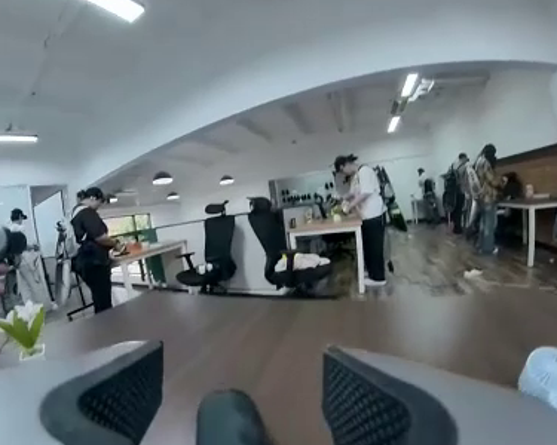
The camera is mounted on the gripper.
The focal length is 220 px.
Question: please estimate depth for pixel <118, 315>
a: 451.0 centimeters b: 53.9 centimeters c: 222.1 centimeters d: 109.4 centimeters
Answer: b: 53.9 centimeters

Question: please estimate depth for pixel <378, 208>
a: 431.2 centimeters b: 242.4 centimeters
Answer: b: 242.4 centimeters

Question: please estimate depth for pixel <324, 319>
a: 45.8 centimeters b: 24.2 centimeters
Answer: a: 45.8 centimeters

Question: please estimate depth for pixel <156, 316>
a: 28.8 centimeters b: 53.0 centimeters
Answer: b: 53.0 centimeters

Question: please estimate depth for pixel <226, 217>
a: 482.4 centimeters b: 338.1 centimeters c: 236.9 centimeters
Answer: c: 236.9 centimeters

Question: please estimate depth for pixel <119, 285>
a: 181.3 centimeters b: 90.6 centimeters c: 362.6 centimeters d: 45.3 centimeters
Answer: c: 362.6 centimeters

